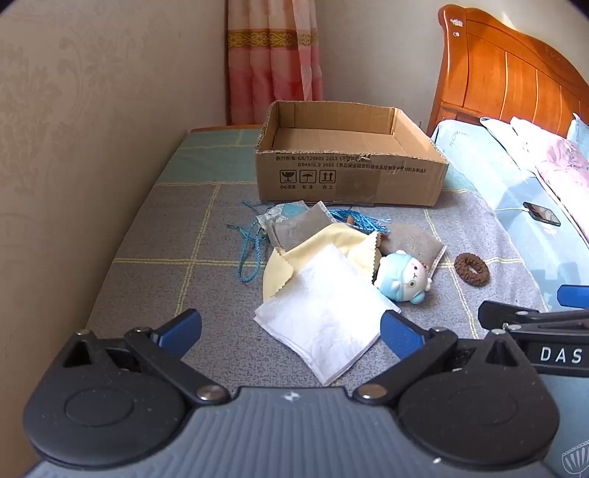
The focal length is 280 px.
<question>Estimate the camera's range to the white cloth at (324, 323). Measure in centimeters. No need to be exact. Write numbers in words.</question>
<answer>Twenty-three centimetres</answer>
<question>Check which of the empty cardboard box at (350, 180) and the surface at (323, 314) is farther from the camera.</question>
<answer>The empty cardboard box at (350, 180)</answer>
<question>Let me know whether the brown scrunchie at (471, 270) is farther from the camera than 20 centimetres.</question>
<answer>Yes</answer>
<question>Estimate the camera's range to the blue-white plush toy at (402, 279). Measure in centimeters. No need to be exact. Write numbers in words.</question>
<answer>Twenty-three centimetres</answer>
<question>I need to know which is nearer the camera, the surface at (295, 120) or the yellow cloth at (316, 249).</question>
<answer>The yellow cloth at (316, 249)</answer>
